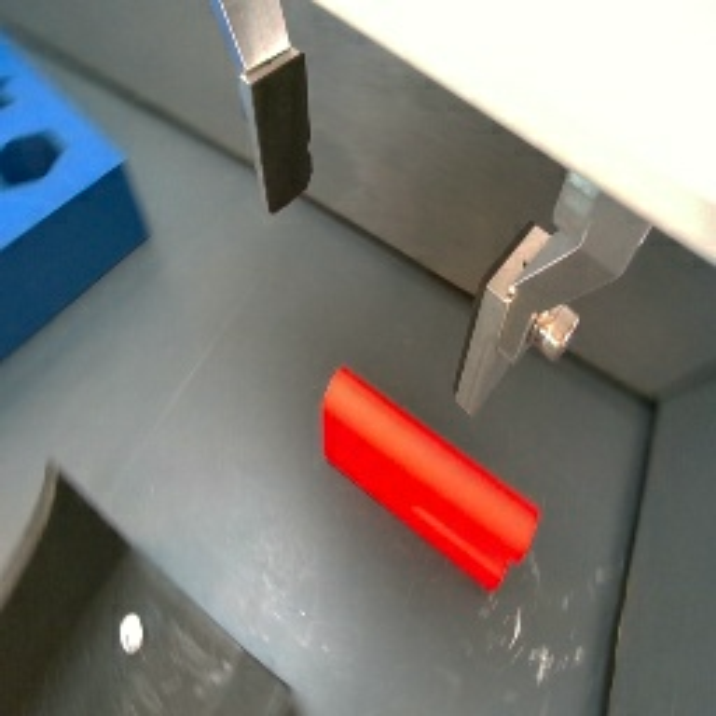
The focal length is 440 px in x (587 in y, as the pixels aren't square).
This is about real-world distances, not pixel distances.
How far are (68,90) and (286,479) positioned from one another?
0.353 m

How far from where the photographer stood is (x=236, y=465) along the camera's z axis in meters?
0.243

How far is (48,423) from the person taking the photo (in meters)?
0.251

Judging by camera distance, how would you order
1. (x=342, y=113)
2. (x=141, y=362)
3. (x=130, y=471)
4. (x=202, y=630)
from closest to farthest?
(x=202, y=630), (x=130, y=471), (x=141, y=362), (x=342, y=113)

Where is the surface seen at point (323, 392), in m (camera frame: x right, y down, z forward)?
(-0.016, 0.016, 0.264)

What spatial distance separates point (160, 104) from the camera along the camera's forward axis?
1.209 feet

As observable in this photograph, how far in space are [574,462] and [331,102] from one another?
0.783 ft

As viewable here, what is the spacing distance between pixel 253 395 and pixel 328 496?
6.6 cm

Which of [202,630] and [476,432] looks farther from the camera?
[476,432]

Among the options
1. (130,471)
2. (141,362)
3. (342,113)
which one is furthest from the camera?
(342,113)

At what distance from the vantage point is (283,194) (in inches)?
6.13

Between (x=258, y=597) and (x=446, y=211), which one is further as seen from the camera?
(x=446, y=211)

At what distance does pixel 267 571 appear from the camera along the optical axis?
21.9 centimetres

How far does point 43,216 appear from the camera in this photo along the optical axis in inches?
9.91

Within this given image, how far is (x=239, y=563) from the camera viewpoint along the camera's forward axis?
0.724 feet

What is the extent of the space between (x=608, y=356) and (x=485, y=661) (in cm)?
15.4

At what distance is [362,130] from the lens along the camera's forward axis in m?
0.304

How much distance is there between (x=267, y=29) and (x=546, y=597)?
222 millimetres

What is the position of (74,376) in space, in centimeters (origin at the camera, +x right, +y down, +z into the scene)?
(-16.9, 0.8, 26.5)

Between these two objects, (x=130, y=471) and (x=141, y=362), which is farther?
(x=141, y=362)

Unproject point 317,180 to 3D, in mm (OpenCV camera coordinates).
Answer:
(-24, -98, 322)

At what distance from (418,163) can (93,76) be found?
0.315 meters

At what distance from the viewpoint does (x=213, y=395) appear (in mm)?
261
